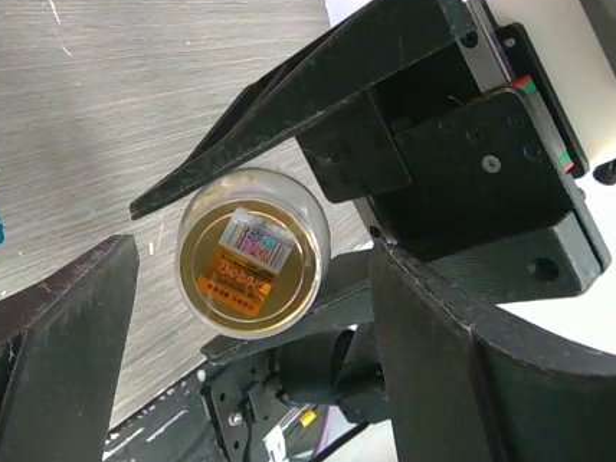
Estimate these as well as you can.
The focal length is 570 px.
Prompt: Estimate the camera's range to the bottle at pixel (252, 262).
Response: about 152 mm

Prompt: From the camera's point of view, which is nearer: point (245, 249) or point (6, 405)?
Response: point (6, 405)

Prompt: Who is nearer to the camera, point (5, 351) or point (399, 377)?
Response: point (5, 351)

